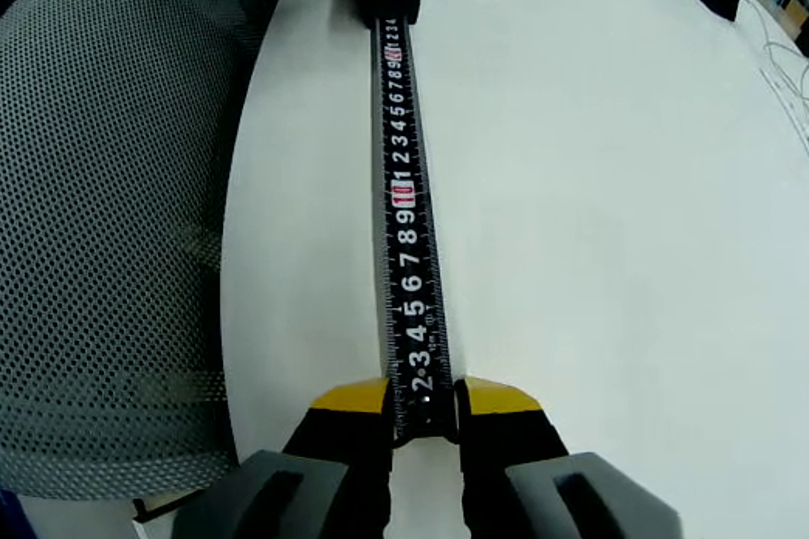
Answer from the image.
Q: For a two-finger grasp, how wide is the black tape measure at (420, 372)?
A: 2.2 centimetres
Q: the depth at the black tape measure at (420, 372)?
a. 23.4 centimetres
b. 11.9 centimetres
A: b
